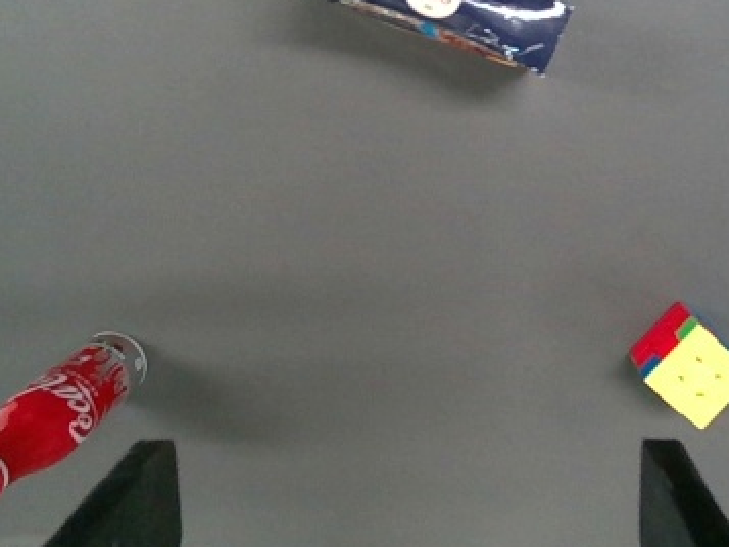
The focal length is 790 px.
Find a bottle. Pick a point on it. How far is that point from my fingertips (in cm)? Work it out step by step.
Where the fingertips would meet: at (401, 454), depth ≈ 15.5 cm
Bottle: at (43, 423), depth ≈ 48.4 cm
Forward = object depth - fingertip depth = 48.4 - 15.5 = 32.9 cm
Right of the fingertips ≈ -24.2 cm
Down from the fingertips ≈ 9.5 cm
Total distance = √(forward² + right² + down²) = √(32.9² + (-24.2)² + 9.5²) = 41.9 cm
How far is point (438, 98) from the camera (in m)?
0.575
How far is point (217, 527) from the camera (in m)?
0.631
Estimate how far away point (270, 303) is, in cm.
60.1
